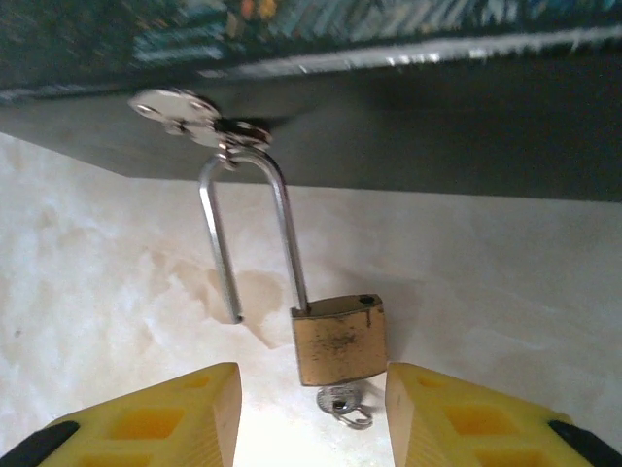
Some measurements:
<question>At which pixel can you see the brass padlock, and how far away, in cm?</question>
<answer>338,341, 11.9 cm</answer>
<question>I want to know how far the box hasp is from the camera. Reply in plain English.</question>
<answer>Roughly 8.8 cm from the viewpoint.</answer>
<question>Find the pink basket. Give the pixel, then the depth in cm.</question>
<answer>This image doesn't seem to have a pink basket in it.</answer>
